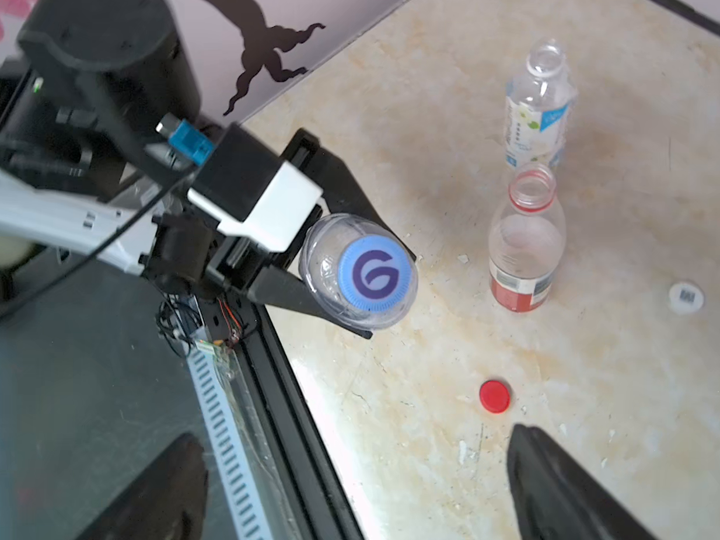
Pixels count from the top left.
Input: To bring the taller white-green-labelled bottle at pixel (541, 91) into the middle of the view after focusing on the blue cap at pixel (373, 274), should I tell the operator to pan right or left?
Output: right
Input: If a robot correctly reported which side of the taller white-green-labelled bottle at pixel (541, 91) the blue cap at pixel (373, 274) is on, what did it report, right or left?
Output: left
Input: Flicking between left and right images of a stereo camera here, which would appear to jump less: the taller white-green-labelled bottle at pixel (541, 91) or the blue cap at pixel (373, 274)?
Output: the taller white-green-labelled bottle
